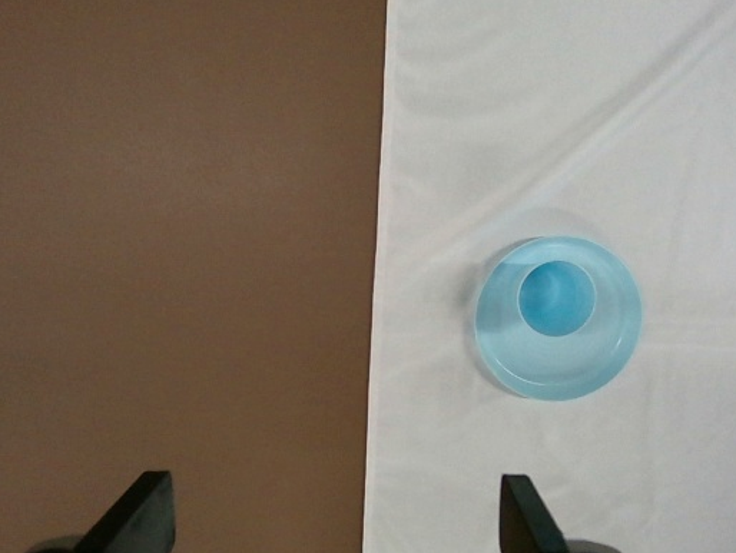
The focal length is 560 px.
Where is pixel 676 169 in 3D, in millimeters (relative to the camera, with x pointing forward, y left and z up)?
(610, -340, 117)

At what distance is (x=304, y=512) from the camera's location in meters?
0.65

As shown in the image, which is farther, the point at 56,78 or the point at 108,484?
the point at 108,484

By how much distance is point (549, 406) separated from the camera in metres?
0.64

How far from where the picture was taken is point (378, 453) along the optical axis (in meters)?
0.64

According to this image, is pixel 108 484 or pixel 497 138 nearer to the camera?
pixel 497 138

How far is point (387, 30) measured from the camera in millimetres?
596

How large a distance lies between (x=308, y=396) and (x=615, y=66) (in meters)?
0.49

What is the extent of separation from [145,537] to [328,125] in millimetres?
526

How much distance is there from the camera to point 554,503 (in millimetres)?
648

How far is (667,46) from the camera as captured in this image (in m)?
0.60

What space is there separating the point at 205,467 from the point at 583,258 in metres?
0.49

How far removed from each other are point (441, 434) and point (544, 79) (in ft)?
1.35

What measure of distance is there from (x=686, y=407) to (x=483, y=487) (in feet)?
0.83

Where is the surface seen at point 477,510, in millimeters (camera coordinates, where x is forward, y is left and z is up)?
(649, -131, -279)

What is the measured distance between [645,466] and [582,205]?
12.49 inches

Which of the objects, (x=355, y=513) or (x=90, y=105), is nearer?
(x=90, y=105)

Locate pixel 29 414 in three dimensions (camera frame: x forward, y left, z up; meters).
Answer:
(0.637, 0.394, -0.161)

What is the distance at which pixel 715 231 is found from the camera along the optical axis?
2.022 ft

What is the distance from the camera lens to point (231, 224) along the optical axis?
0.62m

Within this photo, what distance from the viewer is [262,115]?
0.60m
